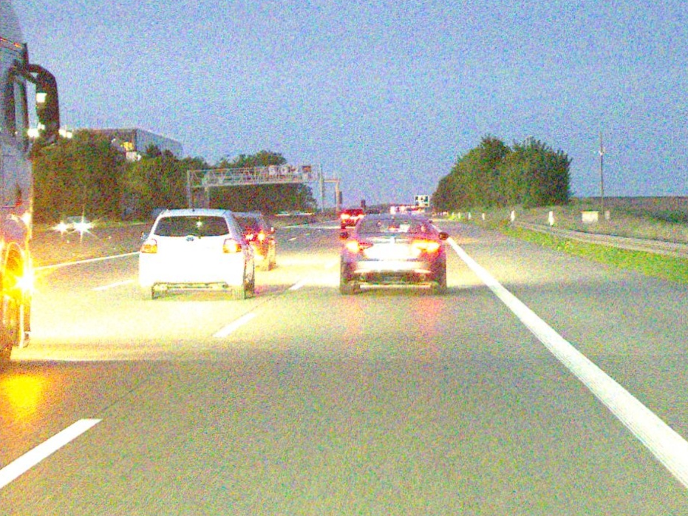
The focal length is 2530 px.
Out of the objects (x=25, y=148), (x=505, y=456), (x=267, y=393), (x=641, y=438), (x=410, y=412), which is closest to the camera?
(x=505, y=456)

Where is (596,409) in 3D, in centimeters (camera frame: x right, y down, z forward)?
(190, 113, 1902)

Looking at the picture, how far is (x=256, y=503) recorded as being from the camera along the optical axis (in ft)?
42.4

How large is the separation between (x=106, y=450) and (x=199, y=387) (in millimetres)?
5324

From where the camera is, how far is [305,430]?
1719cm

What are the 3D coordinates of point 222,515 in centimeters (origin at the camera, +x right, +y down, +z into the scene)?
(-60, 127, 1259)

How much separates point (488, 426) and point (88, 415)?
297 centimetres

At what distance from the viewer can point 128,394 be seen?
20.0m

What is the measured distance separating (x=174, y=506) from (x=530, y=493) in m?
1.95

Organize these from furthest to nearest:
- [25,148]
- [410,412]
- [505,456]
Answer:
[25,148] > [410,412] > [505,456]

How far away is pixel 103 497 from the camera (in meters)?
13.3

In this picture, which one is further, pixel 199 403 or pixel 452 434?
pixel 199 403

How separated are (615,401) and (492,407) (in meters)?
1.04

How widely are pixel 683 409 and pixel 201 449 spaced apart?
15.2ft

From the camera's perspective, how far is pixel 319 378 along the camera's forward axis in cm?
2239

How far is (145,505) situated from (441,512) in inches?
59.3

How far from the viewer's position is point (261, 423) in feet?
58.0

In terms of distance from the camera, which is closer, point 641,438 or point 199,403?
point 641,438

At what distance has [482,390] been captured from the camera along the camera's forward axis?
2087 centimetres

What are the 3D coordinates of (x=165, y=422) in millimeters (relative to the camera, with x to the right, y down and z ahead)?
(-1238, 1128, 17590)

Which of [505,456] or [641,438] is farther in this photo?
[641,438]

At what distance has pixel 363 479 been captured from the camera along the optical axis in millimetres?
14175

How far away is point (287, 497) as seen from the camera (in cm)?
1334
